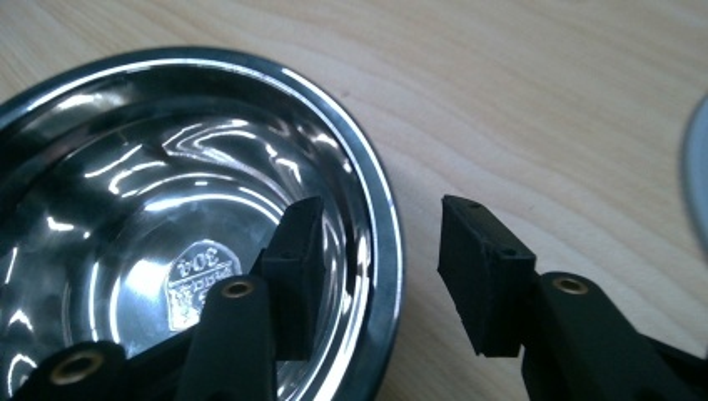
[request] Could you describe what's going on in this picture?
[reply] A black two-fingered gripper is reaching in from the bottom of the view, with one finger over the inside of a shiny round metal vessel and the other outside its rim. The vessel sits on a pale wood-grain surface. At the right edge, a bit of a greyish curved object is just visible.
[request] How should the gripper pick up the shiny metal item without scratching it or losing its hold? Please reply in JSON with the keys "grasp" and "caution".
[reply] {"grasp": "Pinch the rim with one finger inside and one outside, then lift slowly", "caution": "The polished metal may be slippery, so grip firmly but gently and keep it level"}
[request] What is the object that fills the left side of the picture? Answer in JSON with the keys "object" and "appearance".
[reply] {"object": "round metal bowl or basin", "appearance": "shiny and silvery, with a rolled rim and a stamped mark on the bottom"}
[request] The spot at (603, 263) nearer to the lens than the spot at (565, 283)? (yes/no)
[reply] No.
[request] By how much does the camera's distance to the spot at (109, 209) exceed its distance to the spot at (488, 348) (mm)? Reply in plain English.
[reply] 48 mm farther.
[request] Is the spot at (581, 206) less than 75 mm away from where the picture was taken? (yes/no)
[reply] No.
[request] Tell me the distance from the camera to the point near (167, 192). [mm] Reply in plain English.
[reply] That's 131 mm.
